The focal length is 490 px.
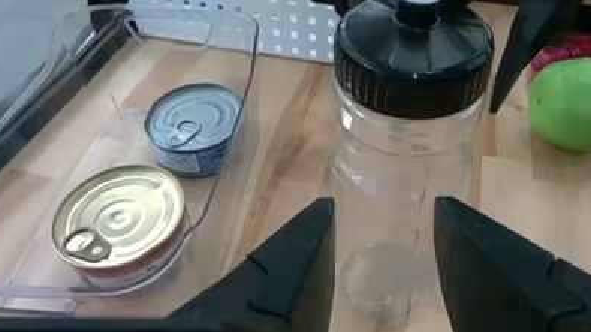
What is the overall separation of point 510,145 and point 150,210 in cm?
30.9

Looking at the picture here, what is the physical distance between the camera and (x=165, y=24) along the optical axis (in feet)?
1.81

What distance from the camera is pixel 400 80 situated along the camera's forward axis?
0.18 metres

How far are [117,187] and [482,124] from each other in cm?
31.9

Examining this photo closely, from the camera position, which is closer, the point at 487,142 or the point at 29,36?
the point at 487,142

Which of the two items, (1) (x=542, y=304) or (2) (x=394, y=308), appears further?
(2) (x=394, y=308)

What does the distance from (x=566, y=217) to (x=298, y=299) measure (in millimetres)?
373

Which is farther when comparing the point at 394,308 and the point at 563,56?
the point at 563,56

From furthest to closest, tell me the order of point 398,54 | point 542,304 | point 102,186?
point 102,186 > point 398,54 > point 542,304

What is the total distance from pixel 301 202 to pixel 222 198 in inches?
2.55

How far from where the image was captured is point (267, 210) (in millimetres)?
395

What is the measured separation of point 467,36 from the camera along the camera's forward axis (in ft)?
0.62

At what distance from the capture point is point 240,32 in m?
0.53

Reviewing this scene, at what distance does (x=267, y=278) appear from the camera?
69 mm

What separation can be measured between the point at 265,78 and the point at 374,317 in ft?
0.91

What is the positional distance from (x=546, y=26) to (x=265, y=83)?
315 mm

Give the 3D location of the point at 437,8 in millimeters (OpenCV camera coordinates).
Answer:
(56, -62, 183)

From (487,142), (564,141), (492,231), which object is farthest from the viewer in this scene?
(487,142)

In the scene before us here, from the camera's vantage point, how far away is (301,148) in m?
0.44

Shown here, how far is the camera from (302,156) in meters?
0.43

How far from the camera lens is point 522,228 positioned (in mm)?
365

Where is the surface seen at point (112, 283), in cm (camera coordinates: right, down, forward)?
(-11.6, 7.5, 33.1)

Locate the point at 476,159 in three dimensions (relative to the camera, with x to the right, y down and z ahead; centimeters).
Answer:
(16.1, -0.6, 41.6)
